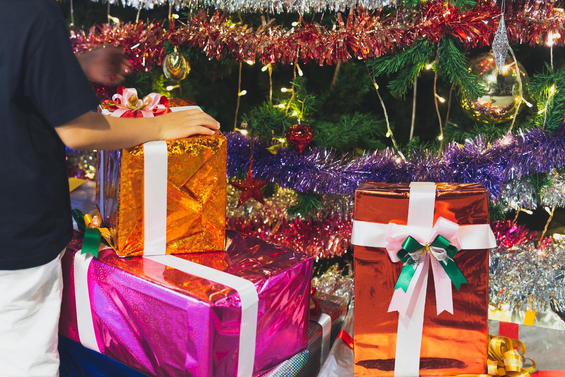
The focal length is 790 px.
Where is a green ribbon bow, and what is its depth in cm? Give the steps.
Location: (422, 250)
Edge pixels: (398, 257), (455, 262)
Size in the image = sqrt((455 - 398)^2 + (262 - 257)^2) = 57 px
Physical size ≈ 11.8 cm
Distance from the camera = focal length * physical size / size in the image = 790 * 11.8 / 57 = 163.5 cm
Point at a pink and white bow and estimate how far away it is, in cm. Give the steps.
Location: (135, 104)
Edge pixels: (102, 103), (170, 109)
Size in the image = sqrt((170 - 102)^2 + (109 - 103)^2) = 68 px
Physical size ≈ 15.3 cm
Distance from the camera = focal length * physical size / size in the image = 790 * 15.3 / 68 = 177.8 cm
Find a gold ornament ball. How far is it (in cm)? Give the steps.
Location: (495, 90)
Edge pixels: (487, 122), (507, 56)
Size in the image = sqrt((507 - 487)^2 + (122 - 56)^2) = 69 px
Physical size ≈ 17.2 cm
Distance from the camera = focal length * physical size / size in the image = 790 * 17.2 / 69 = 196.9 cm
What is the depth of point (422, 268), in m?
1.667
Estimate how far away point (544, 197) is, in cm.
204.6
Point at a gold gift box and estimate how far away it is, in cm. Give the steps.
Location: (182, 196)
Edge pixels: (98, 202), (225, 187)
Size in the image = sqrt((225 - 98)^2 + (202 - 187)^2) = 128 px
Physical size ≈ 27.1 cm
Distance from the camera = focal length * physical size / size in the image = 790 * 27.1 / 128 = 167.3 cm
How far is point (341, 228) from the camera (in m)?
2.219
